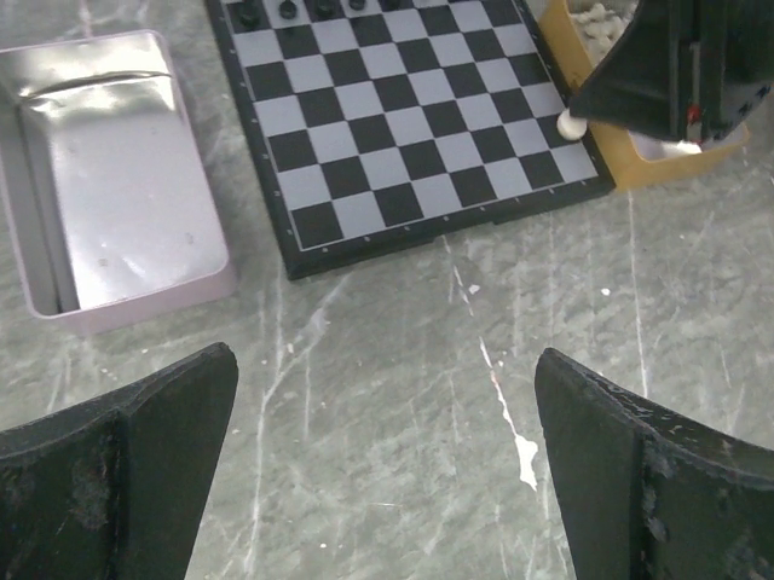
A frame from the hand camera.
Measured across, the silvery metal tray at column 109, row 199 comes to 5 inches.
